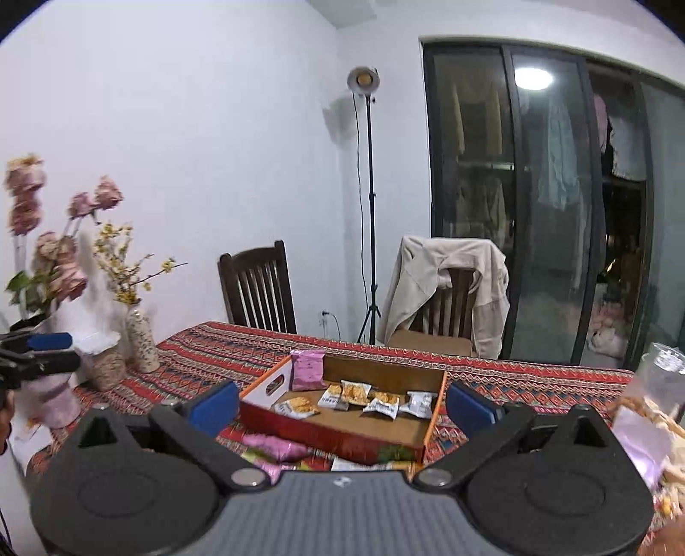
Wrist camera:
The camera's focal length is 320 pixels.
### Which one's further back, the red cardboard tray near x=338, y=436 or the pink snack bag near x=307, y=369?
It's the pink snack bag.

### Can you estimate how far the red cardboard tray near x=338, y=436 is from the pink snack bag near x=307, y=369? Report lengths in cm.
23.4 cm or so.

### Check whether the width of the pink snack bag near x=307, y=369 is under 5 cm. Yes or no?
no

